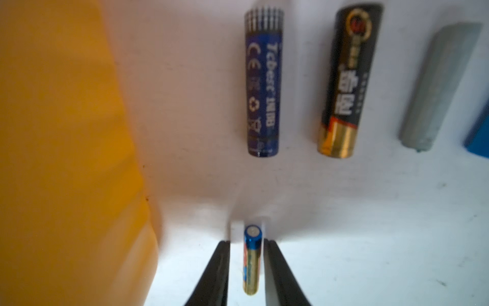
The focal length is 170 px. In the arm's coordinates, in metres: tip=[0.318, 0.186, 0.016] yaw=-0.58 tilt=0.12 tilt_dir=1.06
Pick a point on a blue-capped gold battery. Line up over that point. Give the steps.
Blue-capped gold battery: pixel (252, 231)
Going straight down, the gripper lands at: (245, 249)
Gap right in the picture ≈ 0.003 m
Gap up in the picture ≈ 0.009 m
Picture right, in the arm's axes = (cos(yaw), sin(yaw)) = (cos(-0.58), sin(-0.58)) = (0.836, -0.548)
Picture up, in the arm's axes = (-sin(yaw), cos(yaw)) = (0.548, 0.836)
Move = gap right × picture right + gap up × picture up = 0.003 × (0.836, -0.548) + 0.009 × (0.548, 0.836) = (0.007, 0.006) m
Goal = tip + move = (0.318, 0.186) + (0.007, 0.006) = (0.325, 0.192) m
Distance to move = √(0.007² + 0.006²) = 0.009 m
Lined up to begin with (within 0.02 m)? 0.009 < 0.02, so yes
